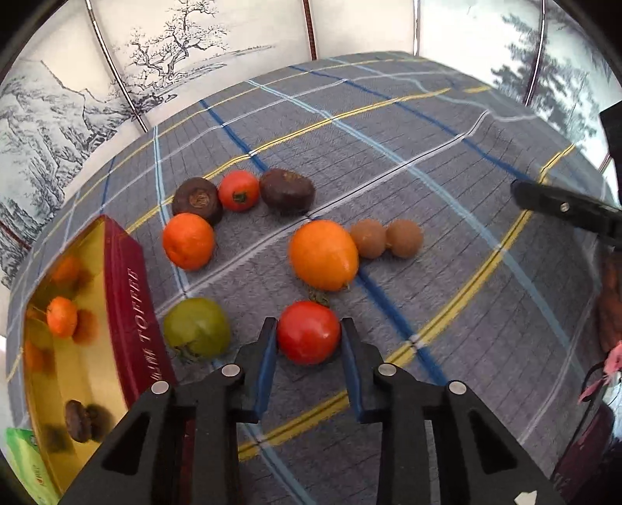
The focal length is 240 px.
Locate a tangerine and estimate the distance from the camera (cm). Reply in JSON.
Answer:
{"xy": [187, 241], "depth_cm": 13.5}

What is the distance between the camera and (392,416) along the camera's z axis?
5.7cm

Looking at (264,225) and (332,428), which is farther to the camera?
(264,225)

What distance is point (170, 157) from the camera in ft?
0.823

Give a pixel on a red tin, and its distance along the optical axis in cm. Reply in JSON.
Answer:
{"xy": [131, 295], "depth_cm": 12.6}

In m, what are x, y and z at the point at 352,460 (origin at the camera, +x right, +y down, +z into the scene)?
(0.022, 0.100, 0.090)

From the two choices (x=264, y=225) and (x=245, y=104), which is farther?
(x=245, y=104)

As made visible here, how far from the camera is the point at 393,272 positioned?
139 millimetres

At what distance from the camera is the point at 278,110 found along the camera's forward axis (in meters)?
0.266

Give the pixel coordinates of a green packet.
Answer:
(23, 462)

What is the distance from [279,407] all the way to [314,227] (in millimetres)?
97

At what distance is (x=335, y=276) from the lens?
0.120 meters

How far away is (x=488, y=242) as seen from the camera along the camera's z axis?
0.459ft

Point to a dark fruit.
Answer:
(78, 416)

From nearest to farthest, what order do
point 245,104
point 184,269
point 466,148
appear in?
point 184,269
point 466,148
point 245,104

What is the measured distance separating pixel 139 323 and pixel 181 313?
0.142 feet

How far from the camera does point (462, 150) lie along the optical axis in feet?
0.631

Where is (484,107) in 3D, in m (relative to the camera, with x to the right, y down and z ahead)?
(0.244, -0.220, 0.212)

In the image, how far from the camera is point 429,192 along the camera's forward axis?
0.167 metres

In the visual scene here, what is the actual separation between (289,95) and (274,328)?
0.335 meters

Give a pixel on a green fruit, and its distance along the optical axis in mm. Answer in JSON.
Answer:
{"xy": [196, 327], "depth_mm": 106}

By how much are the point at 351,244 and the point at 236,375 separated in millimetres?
83

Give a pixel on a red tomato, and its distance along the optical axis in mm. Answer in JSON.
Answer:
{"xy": [306, 338], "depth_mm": 100}
